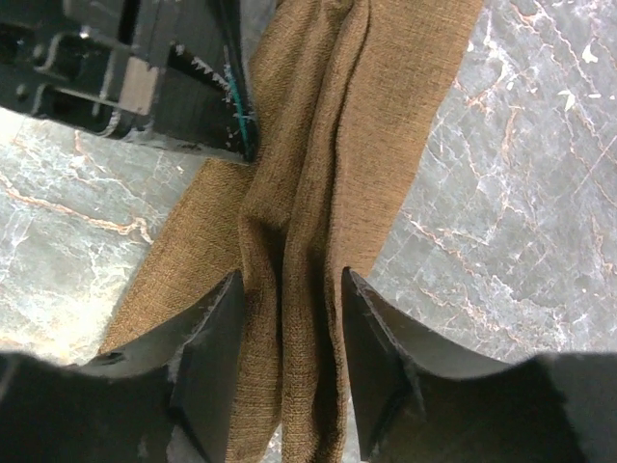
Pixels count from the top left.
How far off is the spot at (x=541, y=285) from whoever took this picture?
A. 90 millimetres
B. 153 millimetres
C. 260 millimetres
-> C
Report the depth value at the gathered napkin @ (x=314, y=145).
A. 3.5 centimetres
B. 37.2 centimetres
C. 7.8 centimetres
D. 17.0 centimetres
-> D
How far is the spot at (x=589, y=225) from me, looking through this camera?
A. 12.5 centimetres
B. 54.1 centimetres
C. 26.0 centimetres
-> C
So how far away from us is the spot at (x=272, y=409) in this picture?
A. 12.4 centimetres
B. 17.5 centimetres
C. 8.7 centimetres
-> B
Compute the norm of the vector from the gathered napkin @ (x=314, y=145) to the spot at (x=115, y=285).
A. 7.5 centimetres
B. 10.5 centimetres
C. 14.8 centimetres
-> B
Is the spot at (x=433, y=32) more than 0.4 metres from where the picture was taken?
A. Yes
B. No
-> B
